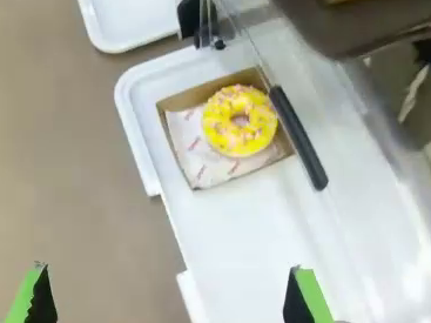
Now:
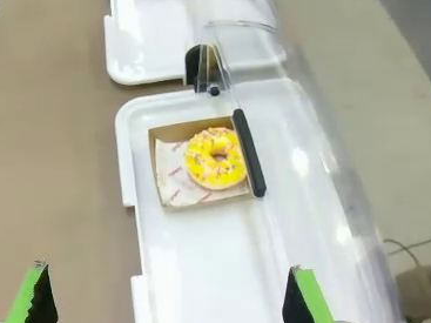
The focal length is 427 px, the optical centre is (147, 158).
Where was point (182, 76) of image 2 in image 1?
[177, 32]
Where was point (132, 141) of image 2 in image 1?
[139, 118]
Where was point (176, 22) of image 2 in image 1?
out of view
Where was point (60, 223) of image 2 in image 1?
[82, 228]
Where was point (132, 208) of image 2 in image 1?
[158, 196]
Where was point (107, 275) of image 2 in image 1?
[148, 275]
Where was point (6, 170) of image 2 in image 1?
[6, 179]
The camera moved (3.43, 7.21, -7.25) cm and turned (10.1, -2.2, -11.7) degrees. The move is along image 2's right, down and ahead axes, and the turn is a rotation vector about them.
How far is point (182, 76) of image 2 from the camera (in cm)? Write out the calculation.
Match in image 1: (177, 32)
Lens distortion: too large to triangulate
Depth ≈ 69.1 cm
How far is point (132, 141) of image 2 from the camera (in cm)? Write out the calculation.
Match in image 1: (139, 118)
Lens distortion: small
Without the rotation = (139, 118) rotated by (-10.1, 2.2, 11.7) degrees = (156, 194)
Disparity in y = 194 − 141 = 53 px
Pixels from centre = 194 − 158 = 36 px
Depth = (focal length × move down − pixels from centre × move ahead) ÷ disparity = (427 × 7.21 − 36 × (-7.25)) ÷ 53 = (3078.67 − (-261)) ÷ 53 = 3339.67 ÷ 53 = 63.0 cm
